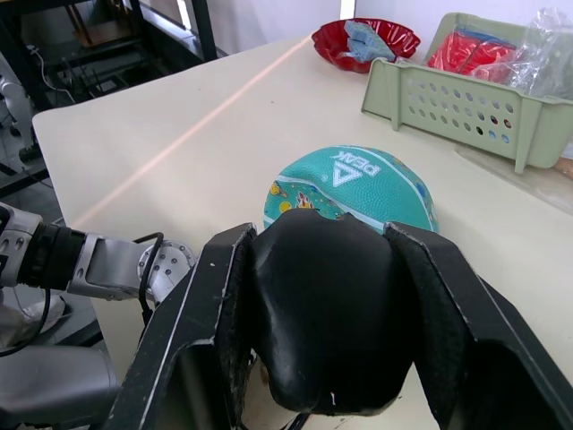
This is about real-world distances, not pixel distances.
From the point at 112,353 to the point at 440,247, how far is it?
15.43 inches

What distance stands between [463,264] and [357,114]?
0.613m

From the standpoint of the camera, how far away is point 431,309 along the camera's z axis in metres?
0.067

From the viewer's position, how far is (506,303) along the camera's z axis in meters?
0.061

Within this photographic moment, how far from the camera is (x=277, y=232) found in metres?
0.081

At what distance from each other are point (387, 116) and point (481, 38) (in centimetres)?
22.3

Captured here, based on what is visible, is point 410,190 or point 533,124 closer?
point 410,190

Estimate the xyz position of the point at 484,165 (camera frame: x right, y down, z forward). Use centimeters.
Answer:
(29.9, -7.2, 52.9)

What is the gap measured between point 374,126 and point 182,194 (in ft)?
1.132

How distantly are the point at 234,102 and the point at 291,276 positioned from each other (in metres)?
0.678

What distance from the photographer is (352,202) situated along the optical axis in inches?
11.82

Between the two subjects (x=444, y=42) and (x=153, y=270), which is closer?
(x=153, y=270)

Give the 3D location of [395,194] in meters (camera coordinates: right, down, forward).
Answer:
(0.092, -0.015, 0.301)

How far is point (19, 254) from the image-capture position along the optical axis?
30.1 cm

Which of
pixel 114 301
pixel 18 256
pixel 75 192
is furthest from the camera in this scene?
pixel 75 192

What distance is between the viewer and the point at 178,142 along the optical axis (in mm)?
616

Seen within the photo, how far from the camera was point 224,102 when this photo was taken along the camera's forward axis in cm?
70.1

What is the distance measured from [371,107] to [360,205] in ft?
1.258

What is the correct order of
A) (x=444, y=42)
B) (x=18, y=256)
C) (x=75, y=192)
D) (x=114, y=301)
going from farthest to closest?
(x=444, y=42)
(x=75, y=192)
(x=114, y=301)
(x=18, y=256)

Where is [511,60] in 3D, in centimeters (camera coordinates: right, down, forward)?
(33.4, -22.7, 51.6)

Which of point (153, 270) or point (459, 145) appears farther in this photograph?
point (459, 145)

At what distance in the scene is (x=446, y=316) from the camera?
0.203ft

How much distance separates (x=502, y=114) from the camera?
48.8cm
